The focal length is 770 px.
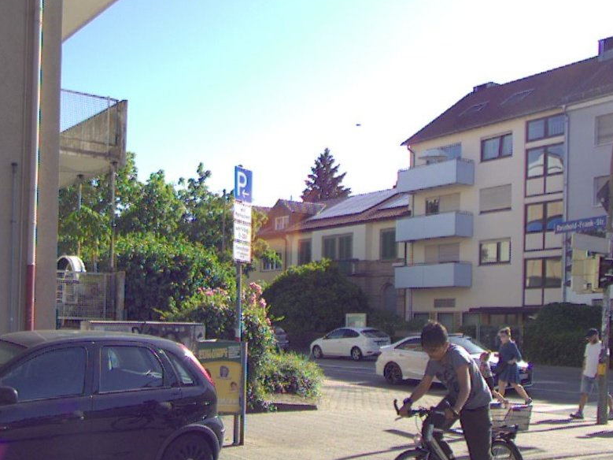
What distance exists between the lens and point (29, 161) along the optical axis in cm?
1050

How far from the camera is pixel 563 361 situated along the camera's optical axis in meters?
31.6

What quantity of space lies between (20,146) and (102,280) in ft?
8.99

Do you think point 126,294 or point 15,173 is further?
point 126,294

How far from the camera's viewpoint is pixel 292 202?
59.8 m

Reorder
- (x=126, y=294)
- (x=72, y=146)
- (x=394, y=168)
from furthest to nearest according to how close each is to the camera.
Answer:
(x=394, y=168)
(x=126, y=294)
(x=72, y=146)

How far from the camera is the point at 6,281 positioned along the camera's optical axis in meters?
10.2

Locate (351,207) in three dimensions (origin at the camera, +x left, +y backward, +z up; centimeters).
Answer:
(-283, -5489, 140)

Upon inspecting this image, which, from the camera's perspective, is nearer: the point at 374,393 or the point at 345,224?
the point at 374,393

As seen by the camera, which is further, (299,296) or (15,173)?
(299,296)

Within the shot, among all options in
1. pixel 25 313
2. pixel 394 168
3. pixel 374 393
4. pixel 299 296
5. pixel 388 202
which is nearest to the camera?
pixel 25 313

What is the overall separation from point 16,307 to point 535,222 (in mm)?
38159

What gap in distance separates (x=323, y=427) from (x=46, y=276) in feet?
14.6

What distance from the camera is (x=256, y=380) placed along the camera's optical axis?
1479cm

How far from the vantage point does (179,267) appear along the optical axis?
13.5 meters

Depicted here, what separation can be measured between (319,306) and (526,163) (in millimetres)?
12918

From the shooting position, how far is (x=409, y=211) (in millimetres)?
47410

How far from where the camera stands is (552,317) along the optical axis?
1344 inches

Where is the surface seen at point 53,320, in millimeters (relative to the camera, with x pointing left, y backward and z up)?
(3893, -11481, -1317)

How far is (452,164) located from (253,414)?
3543cm

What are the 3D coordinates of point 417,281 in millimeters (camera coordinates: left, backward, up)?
(-6378, -48438, -3061)

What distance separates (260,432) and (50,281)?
11.8ft

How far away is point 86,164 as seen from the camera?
13150mm
